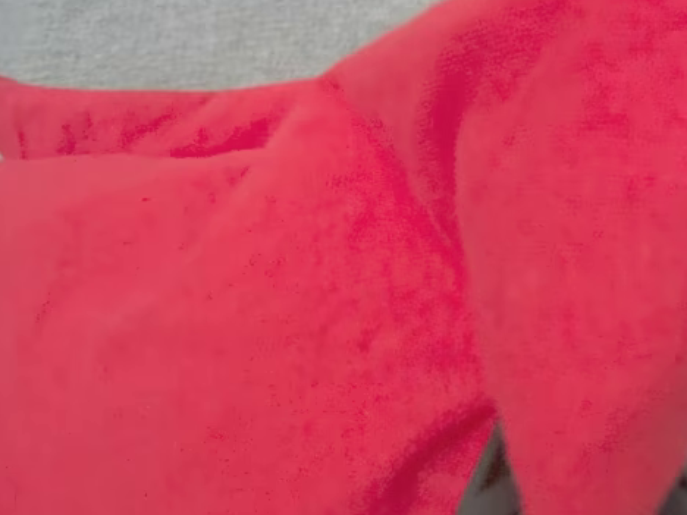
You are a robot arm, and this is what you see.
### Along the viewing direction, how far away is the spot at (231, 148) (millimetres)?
186 millimetres.

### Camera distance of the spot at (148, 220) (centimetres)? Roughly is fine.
17 centimetres.

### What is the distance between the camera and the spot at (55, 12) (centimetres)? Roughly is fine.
27 centimetres.

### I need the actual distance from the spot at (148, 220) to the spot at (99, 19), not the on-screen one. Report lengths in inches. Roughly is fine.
4 inches.

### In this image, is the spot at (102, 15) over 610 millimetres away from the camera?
Nope.

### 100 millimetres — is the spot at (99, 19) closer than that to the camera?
Nope.

